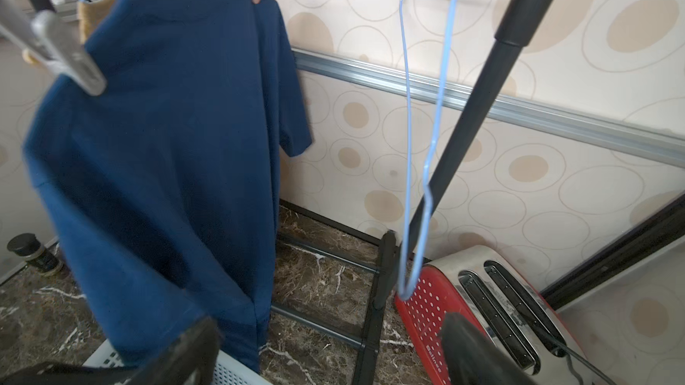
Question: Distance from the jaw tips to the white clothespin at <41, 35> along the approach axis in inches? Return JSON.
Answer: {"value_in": 3.2}

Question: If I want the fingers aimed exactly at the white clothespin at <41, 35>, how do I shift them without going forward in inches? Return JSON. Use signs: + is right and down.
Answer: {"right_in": -5.7, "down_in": -3.6}

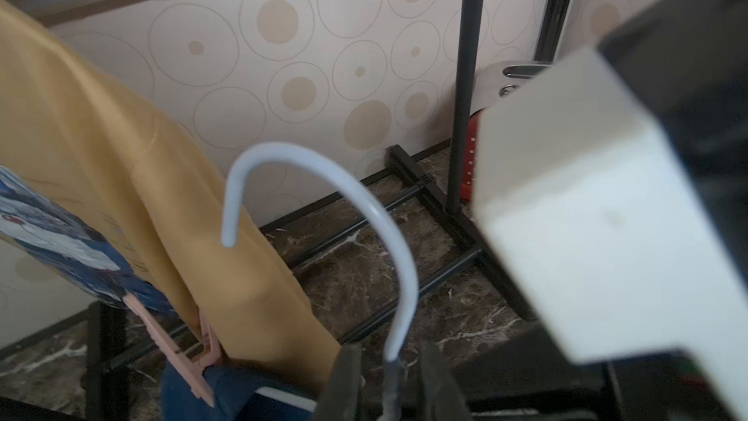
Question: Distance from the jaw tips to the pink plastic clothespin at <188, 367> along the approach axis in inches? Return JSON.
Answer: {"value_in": 2.3}

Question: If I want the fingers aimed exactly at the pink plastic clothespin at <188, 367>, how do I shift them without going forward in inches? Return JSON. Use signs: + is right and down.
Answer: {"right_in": -4.4, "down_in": 3.5}

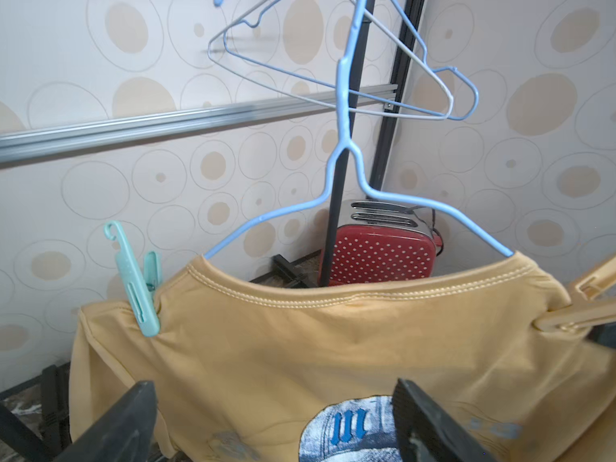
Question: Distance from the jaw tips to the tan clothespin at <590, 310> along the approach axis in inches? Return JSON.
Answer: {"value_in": 2.1}

